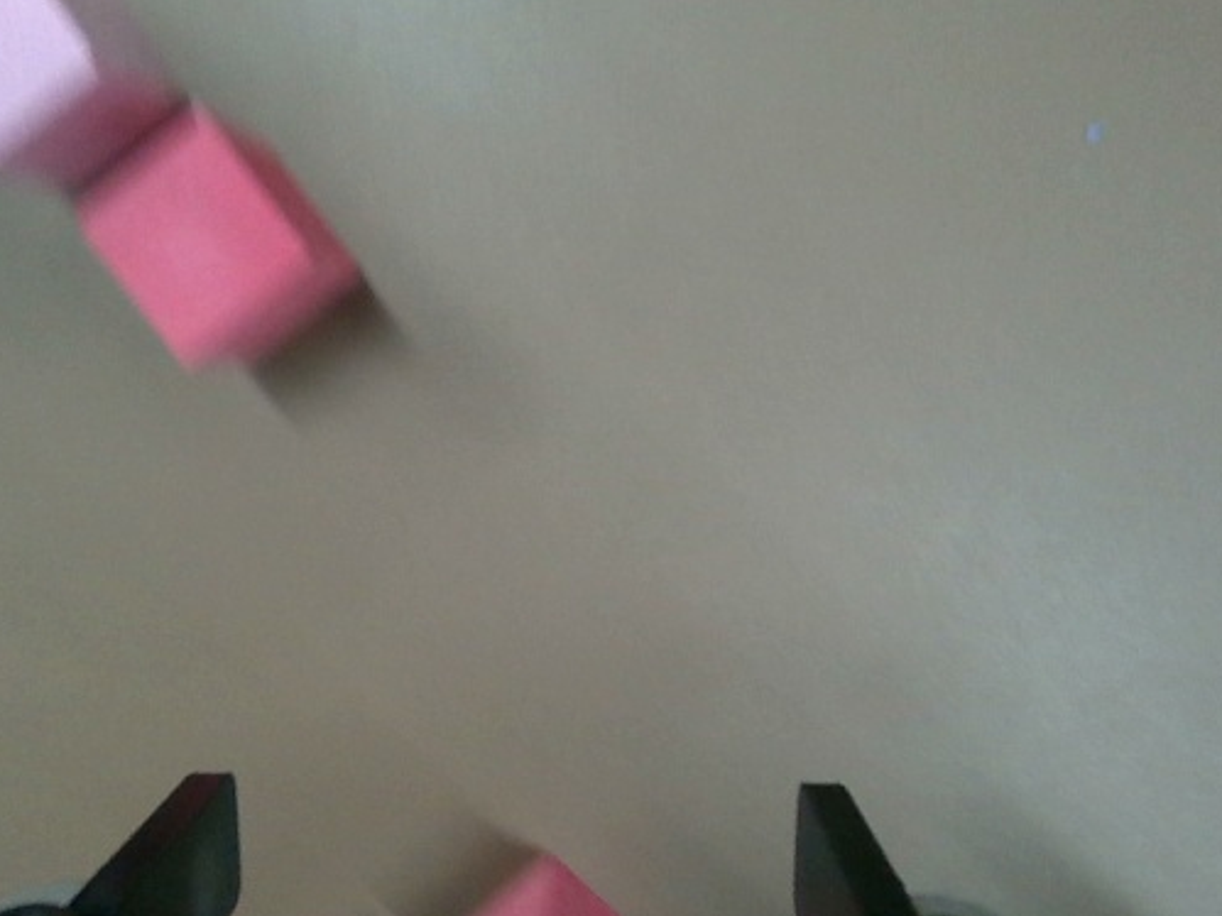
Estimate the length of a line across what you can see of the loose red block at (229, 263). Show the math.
Physical size: about 8.9 cm
Edges: (140, 147), (287, 339)
Apparent size = sqrt((287 - 140)^2 + (339 - 147)^2) = 242 px
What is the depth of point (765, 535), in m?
0.378
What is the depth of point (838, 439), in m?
0.371
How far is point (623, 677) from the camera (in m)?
0.391
